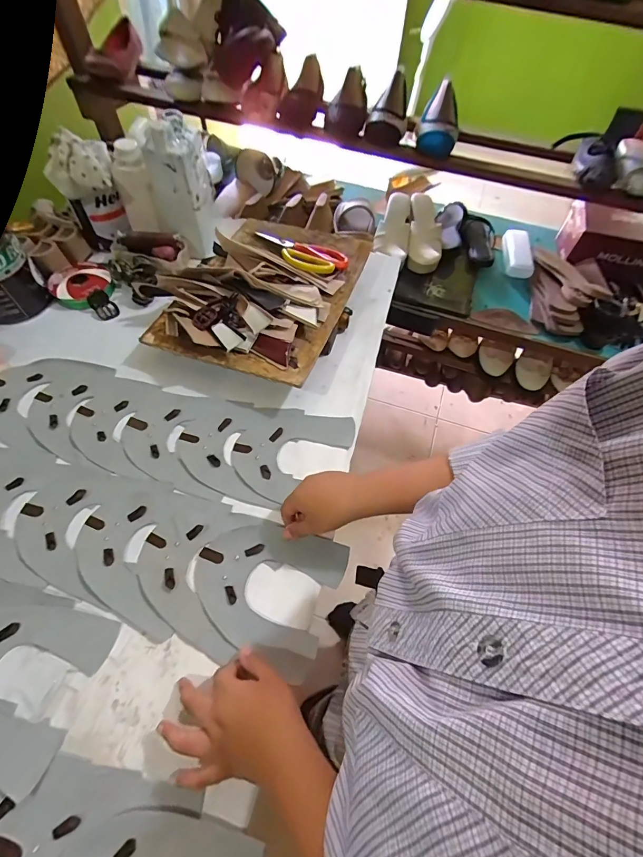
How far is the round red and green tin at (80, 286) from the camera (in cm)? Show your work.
Edge pixels: (54, 297), (110, 272)
Physical size across the view ≈ 10.5 cm
Size in pixels = sqrt((110 - 54)^2 + (297 - 272)^2) = 61 px
Focal length ≈ 380 px
Depth = focal length * physical size / size in pixels = 380 * 10.5 / 61 = 65.4 cm
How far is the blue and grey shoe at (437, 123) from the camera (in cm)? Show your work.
Edge pixels: (448, 77), (428, 156)
Physical size across the view ≈ 16.6 cm
Size in pixels = sqrt((448 - 428)^2 + (156 - 77)^2) = 81 px
Depth = focal length * physical size / size in pixels = 380 * 16.6 / 81 = 77.9 cm
